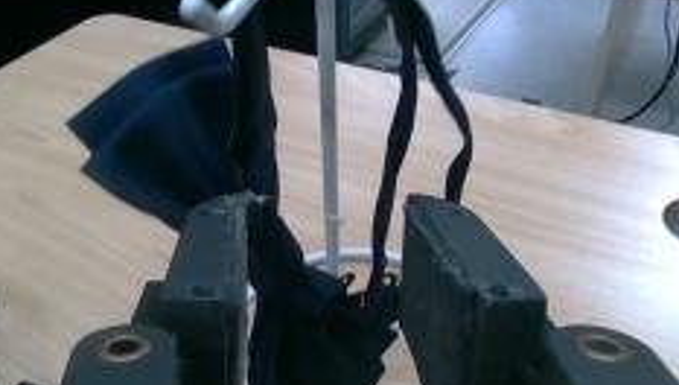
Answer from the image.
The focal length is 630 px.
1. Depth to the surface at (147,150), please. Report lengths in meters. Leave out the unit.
0.148
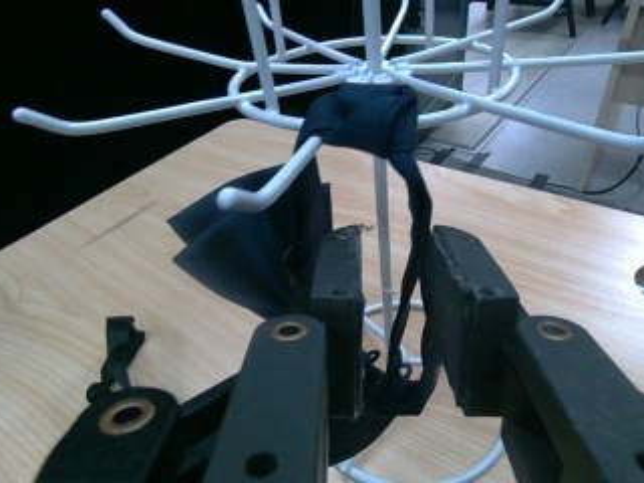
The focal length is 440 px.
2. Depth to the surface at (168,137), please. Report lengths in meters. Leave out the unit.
1.293
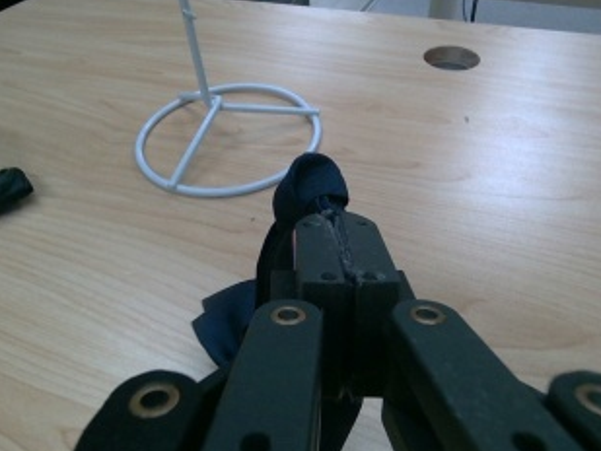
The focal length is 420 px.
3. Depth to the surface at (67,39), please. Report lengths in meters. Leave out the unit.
0.459
